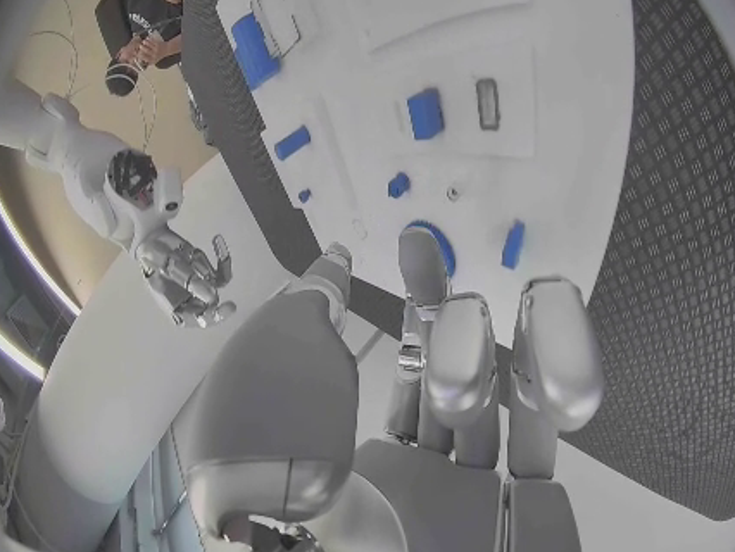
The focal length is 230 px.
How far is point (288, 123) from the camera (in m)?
0.218
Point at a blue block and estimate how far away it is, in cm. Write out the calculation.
Pixel: (425, 109)
Endpoints: (422, 91), (430, 139)
Span in pixels = √((430 - 422)² + (139 - 91)²) = 49 px
Real span ≈ 2.3 cm
Depth = focal length × real span / span in pixels = 230 × 2.3 / 49 = 10.8 cm
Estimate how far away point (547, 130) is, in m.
0.090
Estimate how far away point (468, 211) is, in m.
0.165
